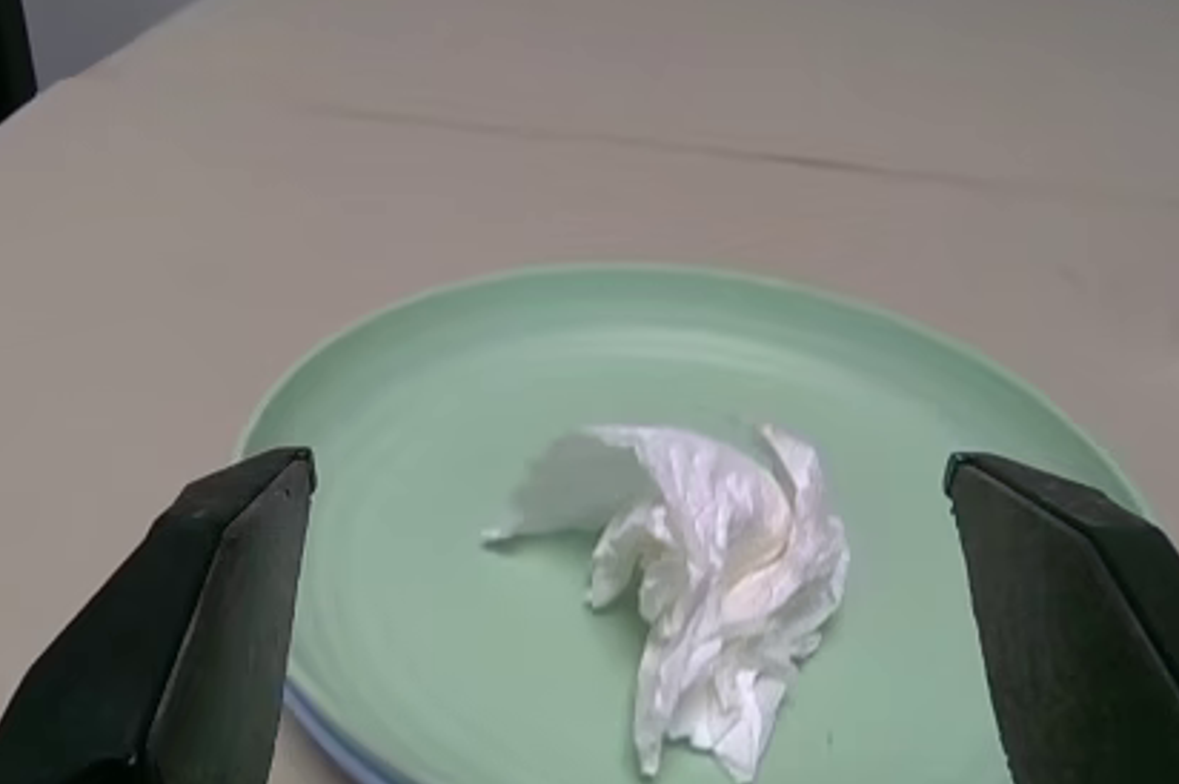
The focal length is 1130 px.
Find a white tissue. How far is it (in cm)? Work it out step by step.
Location: (731, 542)
Opposite edges: (605, 426), (783, 693)
Apparent size = sqrt((783 - 605)^2 + (693 - 426)^2) = 321 px
Actual size: about 5.7 cm
Distance = focal length * actual size / apparent size = 1130 * 5.7 / 321 = 20.1 cm
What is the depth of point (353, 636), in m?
0.209
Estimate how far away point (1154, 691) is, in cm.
8.0
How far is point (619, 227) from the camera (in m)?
0.407
